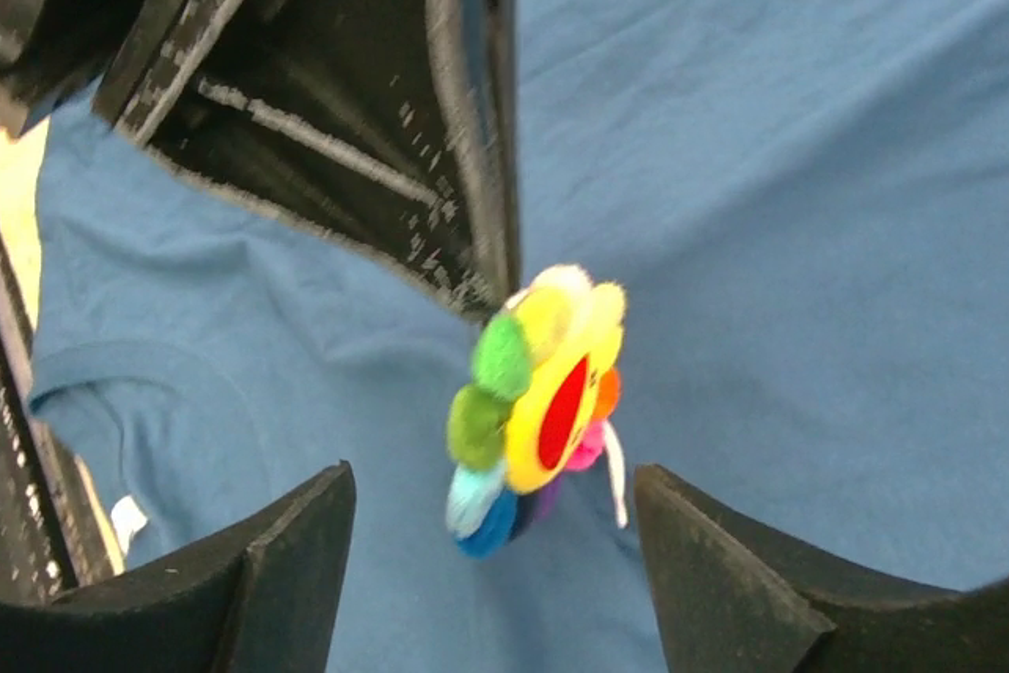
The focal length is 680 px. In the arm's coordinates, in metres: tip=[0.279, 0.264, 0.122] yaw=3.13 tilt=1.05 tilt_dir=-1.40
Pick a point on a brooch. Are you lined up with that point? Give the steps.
Brooch: pixel (533, 398)
Going straight down, the gripper lands at: (492, 472)
Error right in the picture: about 0.009 m
Error up in the picture: about 0.015 m
Picture right, in the arm's axes = (cos(yaw), sin(yaw)) = (cos(3.13), sin(3.13)) = (-1.000, 0.012)
Picture up, in the arm's axes = (-sin(yaw), cos(yaw)) = (-0.012, -1.000)
Move = error right * picture right + error up * picture up = 0.009 * (-1.000, 0.012) + 0.015 * (-0.012, -1.000) = (-0.009, -0.015) m
Goal = tip + move = (0.279, 0.264) + (-0.009, -0.015) = (0.270, 0.249) m
Length of the move = sqrt((-0.009)^2 + (-0.015)^2) = 0.017 m
Lined up (within 0.02 m)? 0.017 < 0.02, so yes
